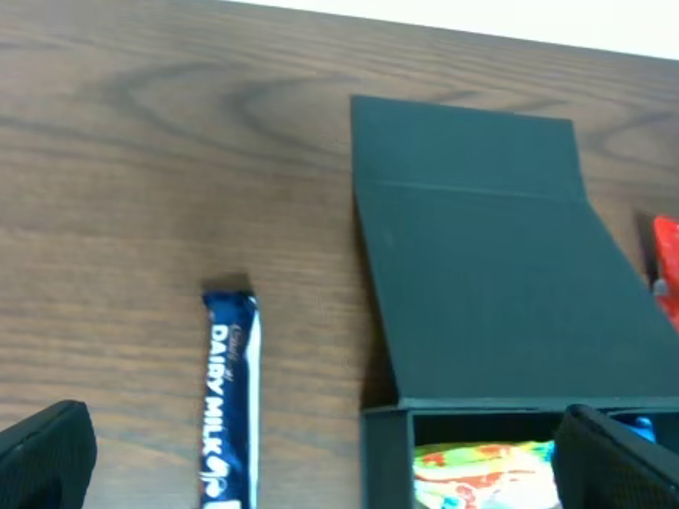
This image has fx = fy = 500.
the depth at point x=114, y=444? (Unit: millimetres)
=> roughly 292 mm
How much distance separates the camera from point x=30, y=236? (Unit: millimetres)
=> roughly 316 mm
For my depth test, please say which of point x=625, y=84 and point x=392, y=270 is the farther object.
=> point x=625, y=84
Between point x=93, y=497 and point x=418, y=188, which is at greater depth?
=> point x=418, y=188
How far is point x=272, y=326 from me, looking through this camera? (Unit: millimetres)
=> roughly 335 mm
